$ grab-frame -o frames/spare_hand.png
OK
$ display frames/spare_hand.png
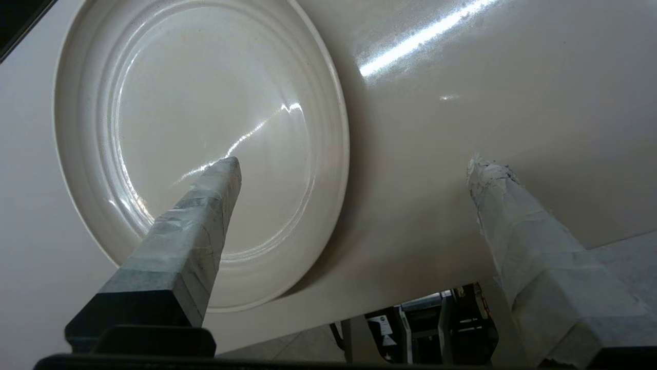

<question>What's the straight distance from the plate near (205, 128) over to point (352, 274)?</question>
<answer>~12.6 cm.</answer>
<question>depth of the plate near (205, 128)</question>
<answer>~20.6 cm.</answer>
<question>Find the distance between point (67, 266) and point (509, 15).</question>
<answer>~35.5 cm.</answer>
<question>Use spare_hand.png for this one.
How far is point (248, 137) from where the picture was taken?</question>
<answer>~19.7 cm.</answer>
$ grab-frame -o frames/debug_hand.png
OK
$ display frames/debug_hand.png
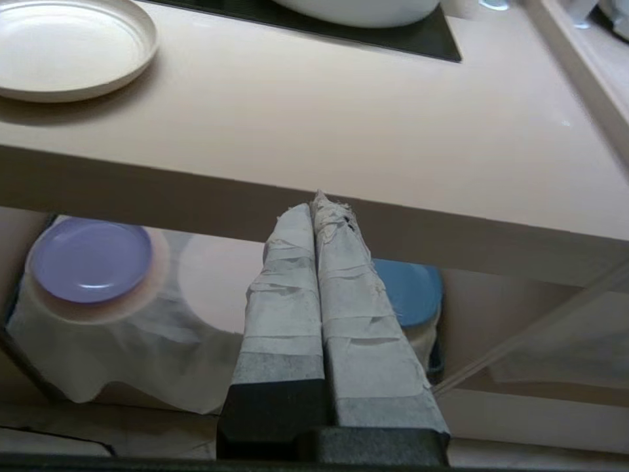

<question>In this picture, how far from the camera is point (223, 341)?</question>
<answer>~71.6 cm.</answer>
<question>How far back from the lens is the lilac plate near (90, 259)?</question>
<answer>~71.6 cm.</answer>
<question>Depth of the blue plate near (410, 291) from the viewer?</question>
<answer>~83.0 cm.</answer>
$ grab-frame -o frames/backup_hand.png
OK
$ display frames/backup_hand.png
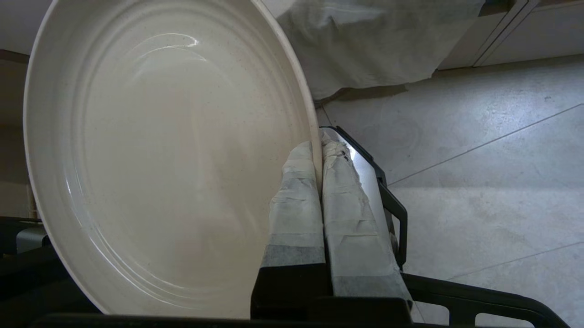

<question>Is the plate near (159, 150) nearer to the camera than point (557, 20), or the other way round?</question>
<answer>The plate near (159, 150).</answer>
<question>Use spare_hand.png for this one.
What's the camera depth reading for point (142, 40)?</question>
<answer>~20.9 cm.</answer>
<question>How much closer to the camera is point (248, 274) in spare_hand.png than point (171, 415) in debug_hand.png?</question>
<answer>82.8 cm.</answer>
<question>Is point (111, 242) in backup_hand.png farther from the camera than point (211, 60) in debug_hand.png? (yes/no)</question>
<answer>No.</answer>
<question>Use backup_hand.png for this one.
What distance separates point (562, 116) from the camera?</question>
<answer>~75.4 cm.</answer>
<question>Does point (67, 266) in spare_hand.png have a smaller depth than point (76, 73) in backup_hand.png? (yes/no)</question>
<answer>No.</answer>
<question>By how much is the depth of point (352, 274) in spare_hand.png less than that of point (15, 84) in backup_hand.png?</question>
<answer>45.7 cm.</answer>
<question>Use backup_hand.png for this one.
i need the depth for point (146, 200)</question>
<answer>~19.1 cm.</answer>
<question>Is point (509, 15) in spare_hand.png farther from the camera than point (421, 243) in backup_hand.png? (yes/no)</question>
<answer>No.</answer>
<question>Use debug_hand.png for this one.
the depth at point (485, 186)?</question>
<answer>~42.9 cm.</answer>
